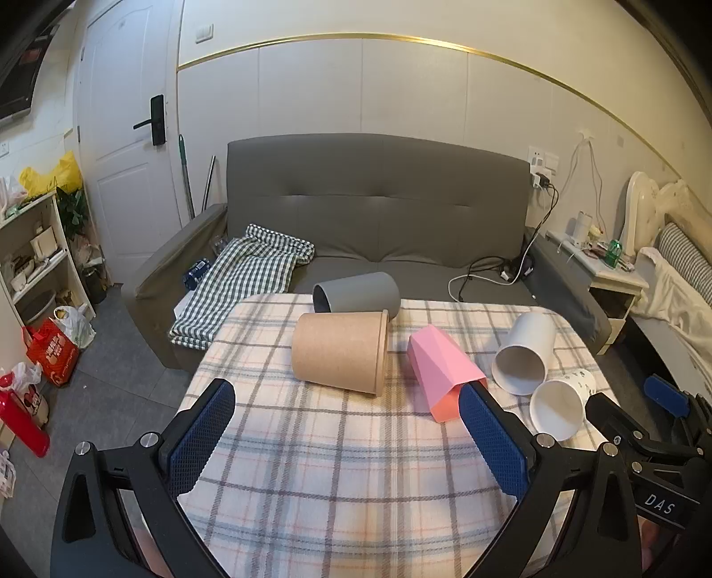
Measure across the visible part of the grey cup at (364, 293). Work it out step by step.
Real span ~ 11.4 cm
Edges: (313, 288), (400, 297)
Span in the image = sqrt((400 - 313)**2 + (297 - 288)**2) = 87 px
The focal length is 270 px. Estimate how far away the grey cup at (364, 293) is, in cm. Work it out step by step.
Distance from the camera = focal length * real span / span in the image = 270 * 11.4 / 87 = 35.4 cm
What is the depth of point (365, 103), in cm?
80.2
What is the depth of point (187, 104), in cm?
79.3
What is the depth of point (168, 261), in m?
0.701
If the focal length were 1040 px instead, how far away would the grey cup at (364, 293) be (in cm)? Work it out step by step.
Distance from the camera = focal length * real span / span in the image = 1040 * 11.4 / 87 = 136.3 cm
